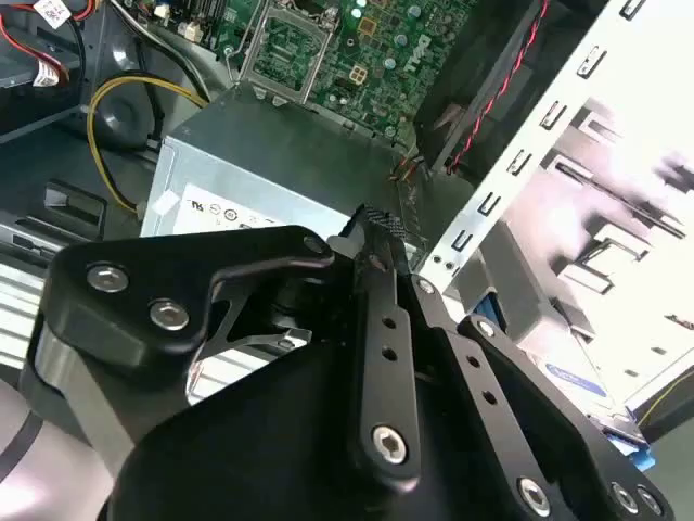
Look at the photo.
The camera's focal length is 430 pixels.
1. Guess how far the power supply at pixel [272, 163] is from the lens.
0.225 meters
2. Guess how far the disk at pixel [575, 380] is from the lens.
0.325 meters
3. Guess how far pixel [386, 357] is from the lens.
0.090 meters
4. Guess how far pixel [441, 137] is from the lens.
0.222 meters
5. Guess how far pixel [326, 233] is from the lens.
0.222 meters
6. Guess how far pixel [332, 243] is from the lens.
0.137 meters
